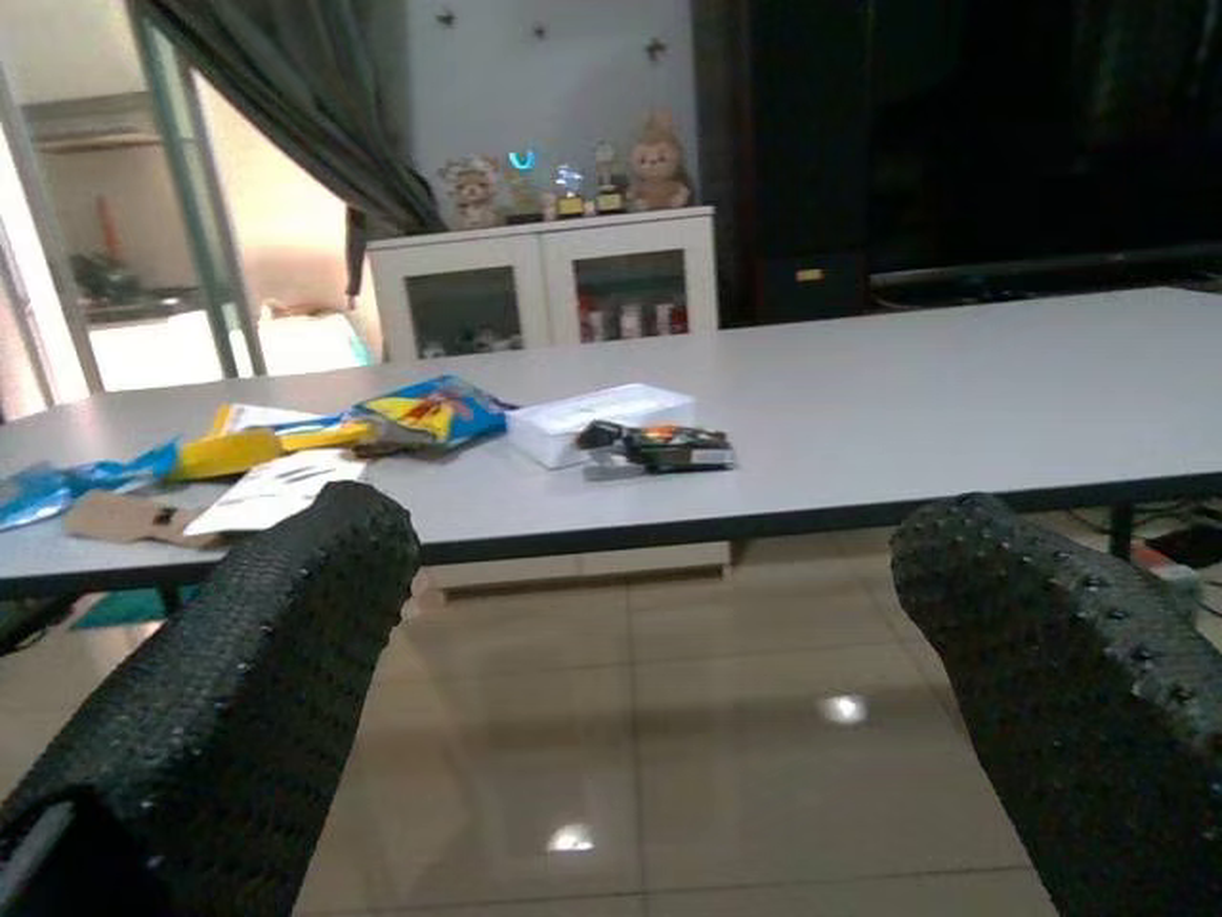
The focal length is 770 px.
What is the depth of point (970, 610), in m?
0.087
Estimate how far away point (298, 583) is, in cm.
7.1
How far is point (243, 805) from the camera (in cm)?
6.1
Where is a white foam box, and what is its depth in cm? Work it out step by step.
Location: (545, 428)
Edges: (511, 444), (694, 402)
Size in the image = sqrt((694 - 511)^2 + (444 - 402)^2) = 188 px
True size ≈ 16.0 cm
Depth = focal length * true size / size in the image = 770 * 16.0 / 188 = 65.5 cm
